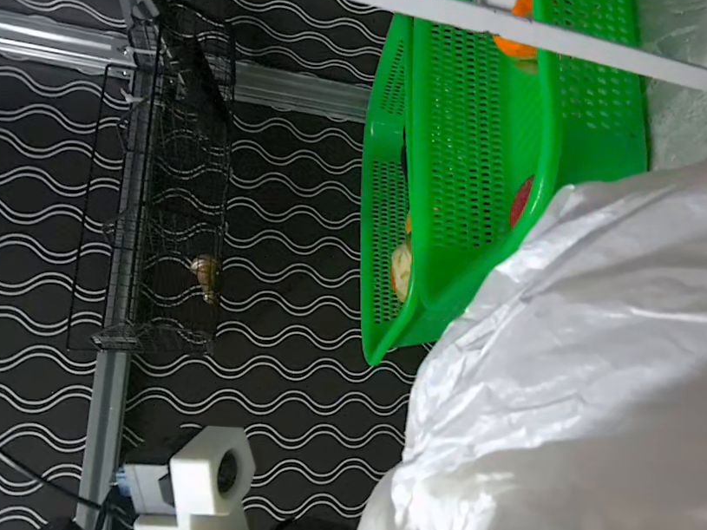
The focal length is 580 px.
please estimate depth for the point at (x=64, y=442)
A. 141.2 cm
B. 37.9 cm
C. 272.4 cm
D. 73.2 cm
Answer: D
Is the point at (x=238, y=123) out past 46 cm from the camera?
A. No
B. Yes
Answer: B
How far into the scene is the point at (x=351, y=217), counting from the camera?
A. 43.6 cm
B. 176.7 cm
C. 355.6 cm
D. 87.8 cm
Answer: D
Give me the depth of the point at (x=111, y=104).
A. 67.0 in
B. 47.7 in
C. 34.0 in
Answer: C
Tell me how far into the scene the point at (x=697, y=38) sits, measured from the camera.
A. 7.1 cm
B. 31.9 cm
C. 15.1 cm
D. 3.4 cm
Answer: B
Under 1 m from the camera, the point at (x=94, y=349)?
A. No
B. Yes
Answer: B
